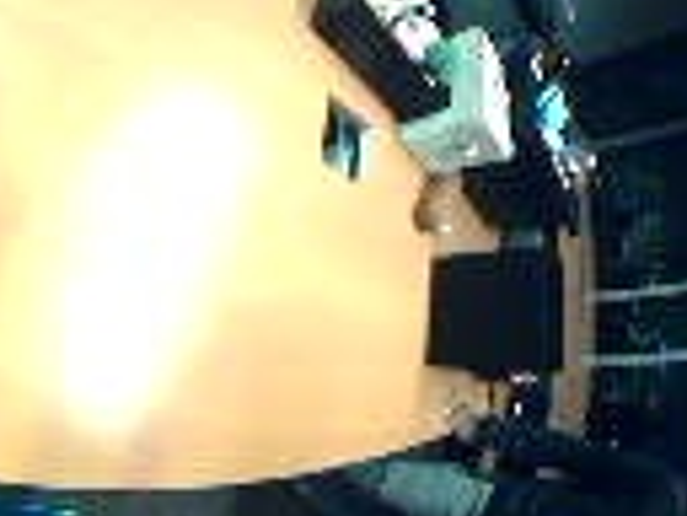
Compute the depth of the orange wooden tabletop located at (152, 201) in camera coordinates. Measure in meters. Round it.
0.48 meters
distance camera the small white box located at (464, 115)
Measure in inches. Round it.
35 inches
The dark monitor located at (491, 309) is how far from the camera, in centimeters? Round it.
96 centimeters
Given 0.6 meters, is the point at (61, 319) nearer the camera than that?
yes
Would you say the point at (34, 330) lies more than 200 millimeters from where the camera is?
yes
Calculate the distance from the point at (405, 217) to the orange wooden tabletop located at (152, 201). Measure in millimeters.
641 millimeters
